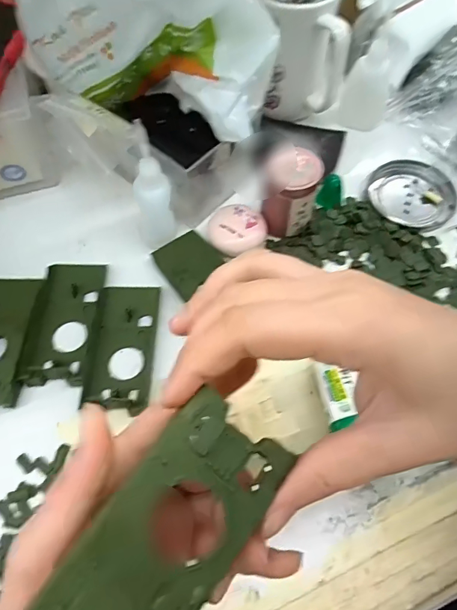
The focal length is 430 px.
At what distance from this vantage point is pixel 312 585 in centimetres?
26.4

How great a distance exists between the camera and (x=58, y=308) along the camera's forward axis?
1.134ft

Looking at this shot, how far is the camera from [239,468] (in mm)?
154

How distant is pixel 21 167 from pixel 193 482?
13.61 inches

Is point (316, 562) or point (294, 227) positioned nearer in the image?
point (316, 562)

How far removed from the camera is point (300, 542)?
27.7cm

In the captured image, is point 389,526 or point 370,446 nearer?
point 370,446

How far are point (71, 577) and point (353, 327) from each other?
4.82 inches

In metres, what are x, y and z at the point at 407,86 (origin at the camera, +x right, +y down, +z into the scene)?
(0.184, -0.224, 0.444)

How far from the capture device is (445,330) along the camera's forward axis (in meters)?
0.142

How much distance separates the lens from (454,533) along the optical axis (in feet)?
0.891

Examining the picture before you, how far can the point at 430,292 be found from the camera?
1.158 feet

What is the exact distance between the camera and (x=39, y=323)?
0.336 m

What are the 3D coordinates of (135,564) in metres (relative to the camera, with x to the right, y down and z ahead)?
(-0.031, 0.086, 0.143)

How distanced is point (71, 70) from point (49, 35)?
0.034m

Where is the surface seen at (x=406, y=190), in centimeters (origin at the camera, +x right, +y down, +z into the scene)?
(16.9, -10.8, 41.1)

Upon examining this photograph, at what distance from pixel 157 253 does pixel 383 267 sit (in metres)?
0.190

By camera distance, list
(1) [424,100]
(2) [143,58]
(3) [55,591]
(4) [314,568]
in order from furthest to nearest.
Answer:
(1) [424,100], (2) [143,58], (4) [314,568], (3) [55,591]

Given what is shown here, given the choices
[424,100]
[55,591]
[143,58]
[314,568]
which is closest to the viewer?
[55,591]

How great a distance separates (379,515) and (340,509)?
24 mm

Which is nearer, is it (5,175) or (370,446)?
(370,446)

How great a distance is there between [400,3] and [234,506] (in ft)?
1.675

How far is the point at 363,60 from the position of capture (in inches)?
15.68
